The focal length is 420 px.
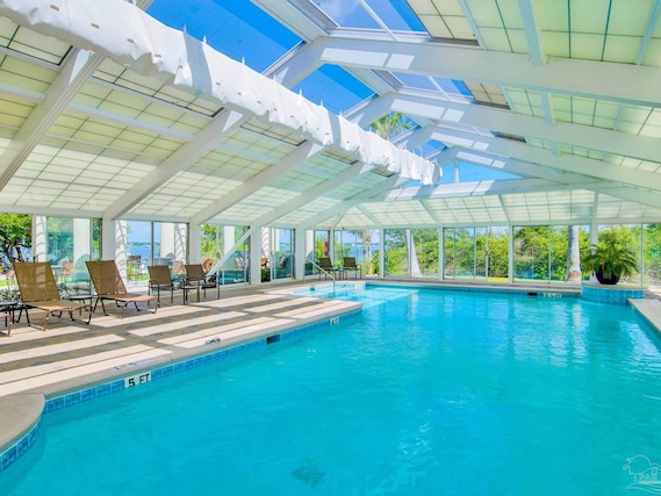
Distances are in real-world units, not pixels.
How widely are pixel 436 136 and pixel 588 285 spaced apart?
7195 mm

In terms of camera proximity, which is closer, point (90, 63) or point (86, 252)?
point (90, 63)

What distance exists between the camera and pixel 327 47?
714 cm

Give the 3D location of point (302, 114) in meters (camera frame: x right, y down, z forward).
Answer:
(-0.40, -1.92, 6.09)

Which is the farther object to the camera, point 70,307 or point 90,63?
point 70,307

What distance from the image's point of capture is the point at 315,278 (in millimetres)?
18769

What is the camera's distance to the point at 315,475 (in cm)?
350

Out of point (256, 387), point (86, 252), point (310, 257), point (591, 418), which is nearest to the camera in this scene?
point (591, 418)

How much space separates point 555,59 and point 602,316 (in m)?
7.92

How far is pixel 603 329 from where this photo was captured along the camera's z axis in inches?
362

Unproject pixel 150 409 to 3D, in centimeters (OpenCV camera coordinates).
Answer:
(-202, 181, 468)

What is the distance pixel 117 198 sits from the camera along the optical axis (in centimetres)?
1070

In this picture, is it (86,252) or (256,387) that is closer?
(256,387)

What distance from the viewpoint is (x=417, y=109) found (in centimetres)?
935

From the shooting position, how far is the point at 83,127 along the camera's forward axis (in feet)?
25.3

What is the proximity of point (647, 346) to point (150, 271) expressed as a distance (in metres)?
10.5

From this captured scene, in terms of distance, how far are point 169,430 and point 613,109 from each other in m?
7.11

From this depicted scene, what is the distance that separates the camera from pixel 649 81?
15.5ft

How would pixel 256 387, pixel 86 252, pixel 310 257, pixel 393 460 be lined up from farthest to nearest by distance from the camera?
pixel 310 257, pixel 86 252, pixel 256 387, pixel 393 460

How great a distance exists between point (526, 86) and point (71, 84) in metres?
6.31

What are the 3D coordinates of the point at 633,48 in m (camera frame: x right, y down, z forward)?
(3.12, -2.06, 4.47)

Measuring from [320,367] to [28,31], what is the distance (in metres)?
5.93

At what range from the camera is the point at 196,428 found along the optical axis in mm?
4282
